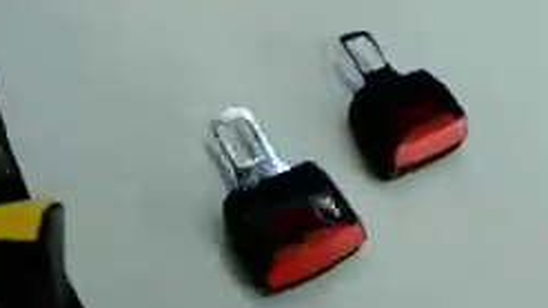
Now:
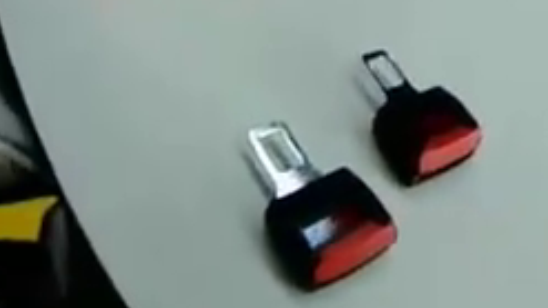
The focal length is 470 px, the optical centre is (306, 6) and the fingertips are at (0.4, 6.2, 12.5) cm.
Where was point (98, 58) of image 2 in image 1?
[69, 44]
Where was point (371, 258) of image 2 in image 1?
[340, 259]
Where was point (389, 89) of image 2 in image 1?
[367, 73]
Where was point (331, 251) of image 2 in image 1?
[293, 252]
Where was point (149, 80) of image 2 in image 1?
[118, 66]
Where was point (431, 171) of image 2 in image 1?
[411, 164]
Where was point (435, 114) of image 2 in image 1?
[417, 100]
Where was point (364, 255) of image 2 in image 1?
[331, 257]
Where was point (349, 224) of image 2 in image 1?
[312, 223]
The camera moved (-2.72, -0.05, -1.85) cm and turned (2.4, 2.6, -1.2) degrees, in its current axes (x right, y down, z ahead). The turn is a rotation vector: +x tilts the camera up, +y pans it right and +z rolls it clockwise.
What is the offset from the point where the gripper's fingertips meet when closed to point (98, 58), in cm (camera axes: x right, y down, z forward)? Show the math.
Match in image 1: (69, 44)
Lens distortion: too large to triangulate
Estimated depth ≈ 26.5 cm
Right of the camera ≈ -12.6 cm
Down from the camera ≈ 3.2 cm
From the fingertips = (right, down, depth) − fingertips = (-12.6, 3.2, 26.5) − (0.4, 6.2, 12.5) = (-13.0, -3.0, 14.0) cm
If I closed now, would that point be between the fingertips? no
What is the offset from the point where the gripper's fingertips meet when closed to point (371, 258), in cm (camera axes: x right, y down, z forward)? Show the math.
Match in image 1: (340, 259)
Lens distortion: too large to triangulate
Estimated depth ≈ 19.8 cm
Right of the camera ≈ 3.1 cm
Down from the camera ≈ 11.9 cm
From the fingertips = (right, down, depth) − fingertips = (3.1, 11.9, 19.8) − (0.4, 6.2, 12.5) = (2.7, 5.7, 7.3) cm
If I closed now, would that point be between the fingertips? no
